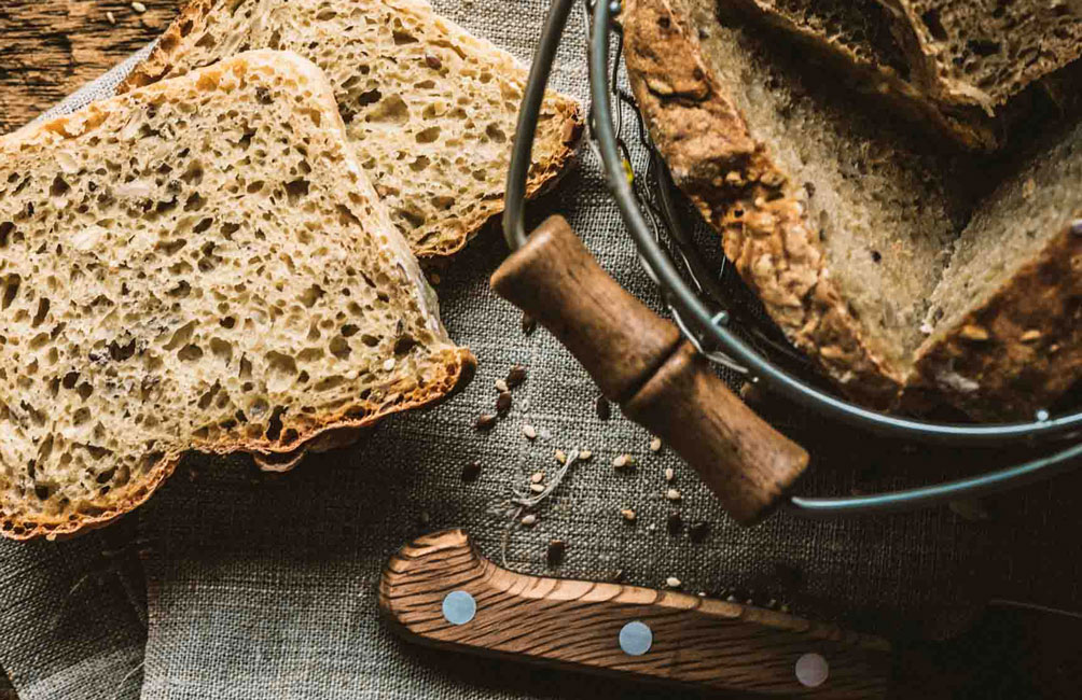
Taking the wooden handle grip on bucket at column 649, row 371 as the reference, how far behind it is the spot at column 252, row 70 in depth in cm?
7.9 centimeters
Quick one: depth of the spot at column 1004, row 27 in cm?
39.2 centimeters
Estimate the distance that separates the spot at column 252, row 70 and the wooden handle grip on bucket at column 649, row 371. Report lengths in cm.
16.6 centimeters
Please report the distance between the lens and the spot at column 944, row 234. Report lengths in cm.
43.2 centimeters
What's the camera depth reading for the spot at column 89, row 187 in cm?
47.2 centimeters
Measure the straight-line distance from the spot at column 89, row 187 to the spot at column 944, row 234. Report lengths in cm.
25.7 centimeters
